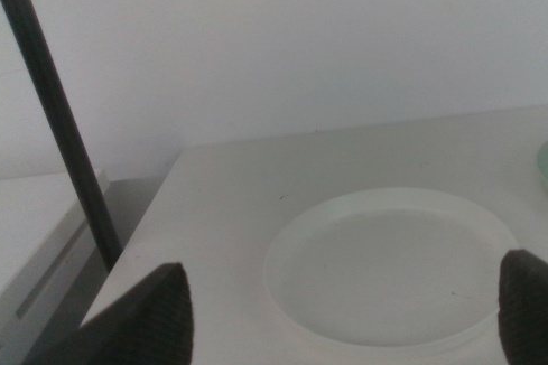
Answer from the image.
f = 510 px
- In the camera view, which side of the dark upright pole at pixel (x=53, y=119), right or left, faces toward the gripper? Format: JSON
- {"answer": "right"}
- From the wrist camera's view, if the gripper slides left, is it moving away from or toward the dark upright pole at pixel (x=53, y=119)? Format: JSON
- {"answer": "toward"}
